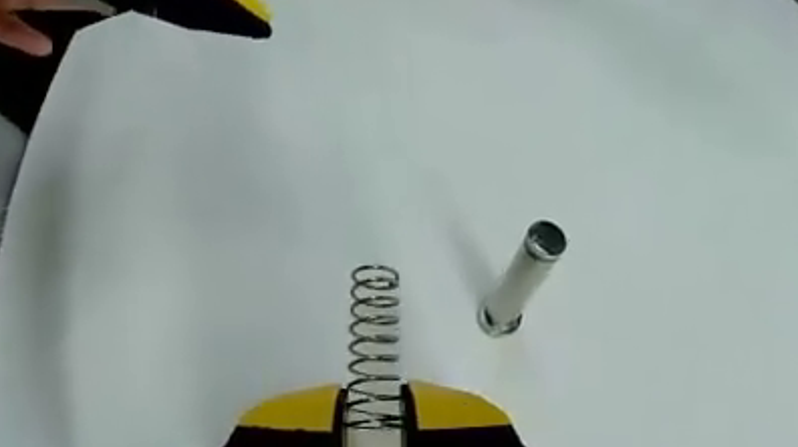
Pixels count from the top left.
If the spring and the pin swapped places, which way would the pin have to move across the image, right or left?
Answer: left
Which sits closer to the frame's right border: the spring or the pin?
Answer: the pin
